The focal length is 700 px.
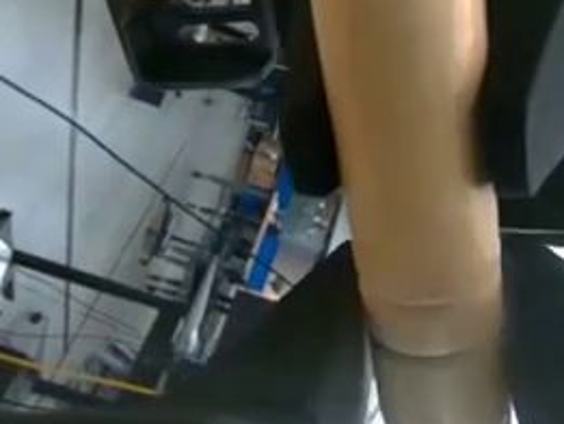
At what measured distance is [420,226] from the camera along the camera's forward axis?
76mm

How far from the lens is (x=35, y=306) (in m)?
3.975

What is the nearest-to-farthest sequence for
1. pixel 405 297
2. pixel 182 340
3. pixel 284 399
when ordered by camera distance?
pixel 284 399, pixel 405 297, pixel 182 340

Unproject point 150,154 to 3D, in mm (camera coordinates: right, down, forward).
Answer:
(-938, -431, 5262)

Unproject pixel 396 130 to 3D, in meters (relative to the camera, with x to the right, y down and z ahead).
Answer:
(0.012, -0.008, 0.071)

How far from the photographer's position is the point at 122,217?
5211 mm

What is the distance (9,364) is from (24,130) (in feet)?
4.053

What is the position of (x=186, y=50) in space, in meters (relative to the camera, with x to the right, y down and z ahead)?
(-0.023, -0.040, 0.176)

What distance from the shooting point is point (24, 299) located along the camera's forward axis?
3.754 m

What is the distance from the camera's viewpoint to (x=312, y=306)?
7.9 cm

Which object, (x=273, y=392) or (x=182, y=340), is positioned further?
(x=182, y=340)

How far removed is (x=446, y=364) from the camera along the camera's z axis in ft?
0.279

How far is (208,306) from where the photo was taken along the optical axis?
310.1 cm

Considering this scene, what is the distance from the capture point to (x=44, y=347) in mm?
4369

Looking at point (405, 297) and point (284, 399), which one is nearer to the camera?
point (284, 399)

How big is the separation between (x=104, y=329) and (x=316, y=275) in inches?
192.67

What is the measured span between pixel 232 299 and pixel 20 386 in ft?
3.513

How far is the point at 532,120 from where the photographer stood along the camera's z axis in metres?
0.069

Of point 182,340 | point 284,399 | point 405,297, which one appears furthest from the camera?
point 182,340

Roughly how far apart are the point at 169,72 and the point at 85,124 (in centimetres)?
383.4

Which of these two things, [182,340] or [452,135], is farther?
[182,340]

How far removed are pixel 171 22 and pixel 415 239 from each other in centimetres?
11.8
